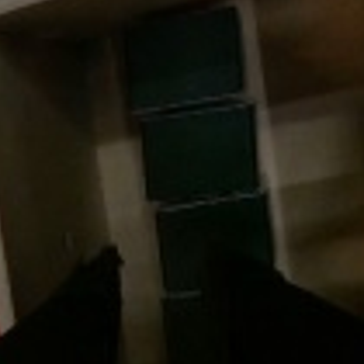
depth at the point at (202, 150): 7 inches.
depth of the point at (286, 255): 8 inches.
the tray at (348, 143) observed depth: 8 inches.
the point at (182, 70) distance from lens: 7 inches.
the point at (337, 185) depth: 8 inches.
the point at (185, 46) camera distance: 7 inches.
